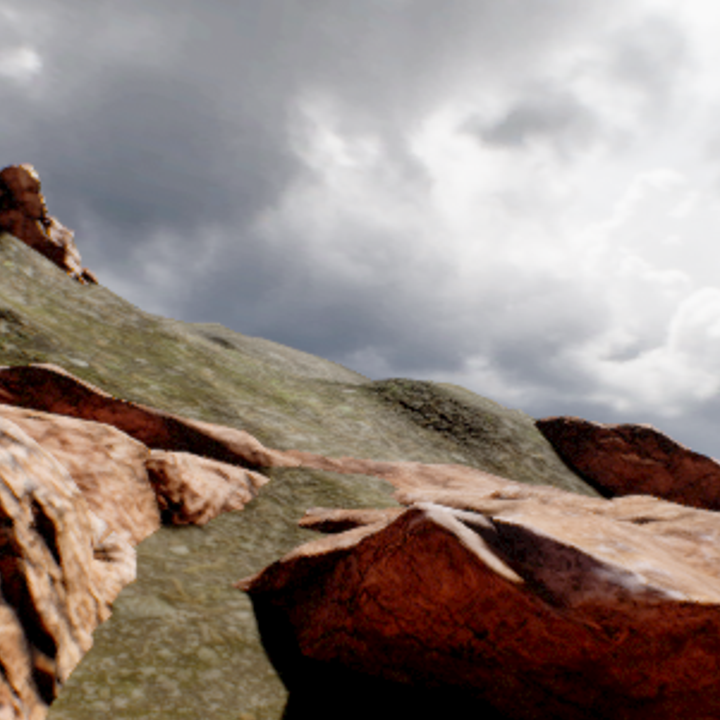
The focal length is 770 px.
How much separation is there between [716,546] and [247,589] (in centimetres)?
1726

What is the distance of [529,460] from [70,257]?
46.3 meters

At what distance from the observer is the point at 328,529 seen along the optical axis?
32624mm

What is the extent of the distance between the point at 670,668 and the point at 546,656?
3.26m

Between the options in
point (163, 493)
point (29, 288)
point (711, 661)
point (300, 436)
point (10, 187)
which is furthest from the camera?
point (10, 187)

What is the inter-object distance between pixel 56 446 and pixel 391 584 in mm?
14474

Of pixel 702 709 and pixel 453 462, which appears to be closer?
pixel 702 709

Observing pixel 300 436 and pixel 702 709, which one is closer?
pixel 702 709

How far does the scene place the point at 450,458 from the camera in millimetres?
55971

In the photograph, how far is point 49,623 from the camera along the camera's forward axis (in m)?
18.3

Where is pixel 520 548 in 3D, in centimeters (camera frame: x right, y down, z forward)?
(467, 556, 2155)

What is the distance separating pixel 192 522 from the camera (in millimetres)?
30837

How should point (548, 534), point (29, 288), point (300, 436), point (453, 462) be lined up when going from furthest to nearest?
point (29, 288), point (453, 462), point (300, 436), point (548, 534)

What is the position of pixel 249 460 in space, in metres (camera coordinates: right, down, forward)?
(-5.41, 5.23, 38.45)

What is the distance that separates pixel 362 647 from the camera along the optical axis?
2252 centimetres

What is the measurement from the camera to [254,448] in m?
39.0

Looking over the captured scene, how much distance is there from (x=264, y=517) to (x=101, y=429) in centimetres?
765

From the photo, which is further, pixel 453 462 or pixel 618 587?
pixel 453 462

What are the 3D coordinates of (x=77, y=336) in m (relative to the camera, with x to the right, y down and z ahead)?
(-19.27, -1.31, 54.33)

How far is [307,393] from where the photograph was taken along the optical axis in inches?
2458

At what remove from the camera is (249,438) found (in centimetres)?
3916

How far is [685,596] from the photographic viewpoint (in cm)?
1872

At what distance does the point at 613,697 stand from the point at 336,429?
34722 millimetres
